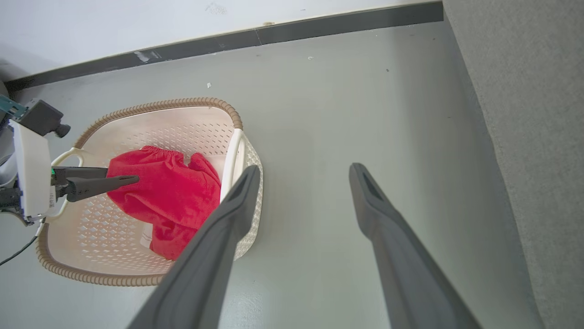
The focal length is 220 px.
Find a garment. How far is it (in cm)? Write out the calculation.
Location: (171, 200)
Endpoints: (134, 217), (205, 159)
Apparent size = √((205 - 134)² + (217 - 159)²) = 92 px
Actual size ≈ 14.0 cm
Depth = focal length × actual size / apparent size = 220 × 14.0 / 92 = 33.5 cm
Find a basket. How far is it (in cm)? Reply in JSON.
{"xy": [90, 249], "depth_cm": 30.9}
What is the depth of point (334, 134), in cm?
40.7
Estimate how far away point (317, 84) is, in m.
0.460
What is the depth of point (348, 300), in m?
0.304
